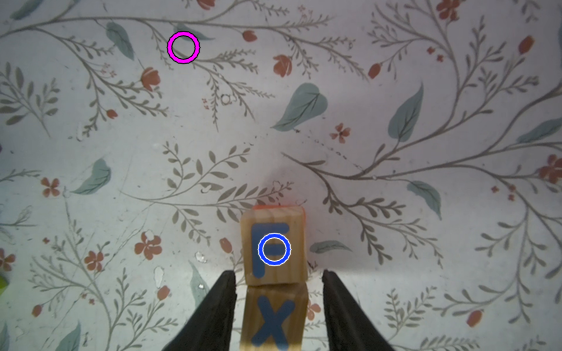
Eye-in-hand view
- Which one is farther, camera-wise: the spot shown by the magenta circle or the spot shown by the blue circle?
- The spot shown by the magenta circle.
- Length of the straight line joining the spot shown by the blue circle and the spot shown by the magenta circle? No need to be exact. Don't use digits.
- Twelve centimetres.
